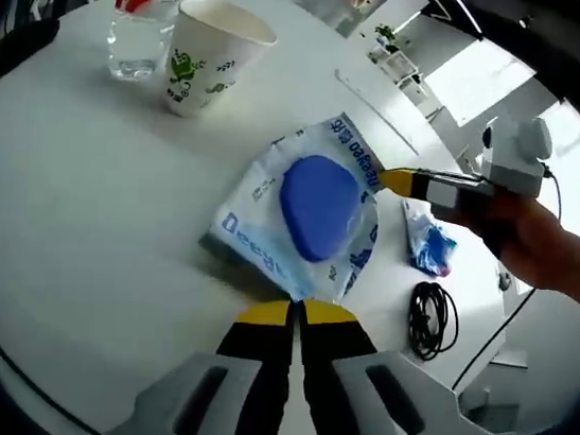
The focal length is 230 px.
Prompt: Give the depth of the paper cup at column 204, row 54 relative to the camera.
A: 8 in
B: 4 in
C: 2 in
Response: B

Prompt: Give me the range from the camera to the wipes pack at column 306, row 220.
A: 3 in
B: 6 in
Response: B

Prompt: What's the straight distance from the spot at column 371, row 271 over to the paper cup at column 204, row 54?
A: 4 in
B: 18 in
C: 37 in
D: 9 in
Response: D

